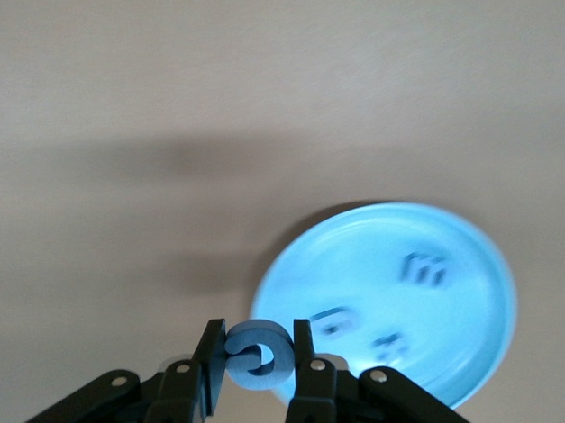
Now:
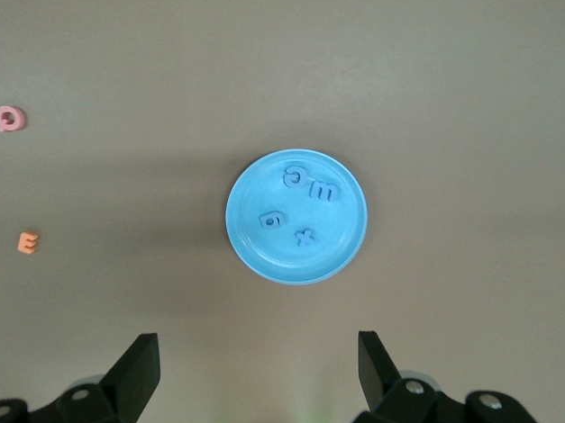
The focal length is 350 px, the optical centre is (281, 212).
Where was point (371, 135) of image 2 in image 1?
[515, 168]
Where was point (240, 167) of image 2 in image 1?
[274, 238]
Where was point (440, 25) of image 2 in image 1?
out of view
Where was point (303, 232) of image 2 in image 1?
[388, 341]
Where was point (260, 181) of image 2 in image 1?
[313, 260]
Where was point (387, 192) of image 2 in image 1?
[537, 266]
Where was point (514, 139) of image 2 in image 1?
out of view
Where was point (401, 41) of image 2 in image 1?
out of view
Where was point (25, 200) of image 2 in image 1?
out of view
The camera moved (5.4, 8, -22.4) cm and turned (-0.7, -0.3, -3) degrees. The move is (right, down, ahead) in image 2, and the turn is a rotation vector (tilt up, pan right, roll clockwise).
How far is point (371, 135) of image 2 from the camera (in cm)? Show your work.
Match in image 1: (515, 168)
Lens distortion: small
With the camera's turn undone = (515, 168) rotated by (0.7, 0.3, 3) degrees = (520, 176)
Disparity in x = 520 - 371 = 149 px
Pixels from centre = 520 - 281 = 239 px
Depth = (focal length * move right - pixels from centre * move ahead) / disparity = (350 * 5.4 - 239 * (-22.4)) / 149 = (1890 - (-5353.6)) / 149 = 7243.6 / 149 = 48.6 cm
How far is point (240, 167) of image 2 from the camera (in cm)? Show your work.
Match in image 1: (274, 238)
Lens distortion: small
With the camera's turn undone = (274, 238) rotated by (0.7, 0.3, 3) degrees = (275, 233)
Disparity in y = 233 - 167 = 66 px
Pixels from centre = 233 - 212 = 21 px
Depth = (focal length * move down - pixels from centre * move ahead) / disparity = (350 * 8 - 21 * (-22.4)) / 66 = (2800 - (-470.4)) / 66 = 3270.4 / 66 = 49.6 cm
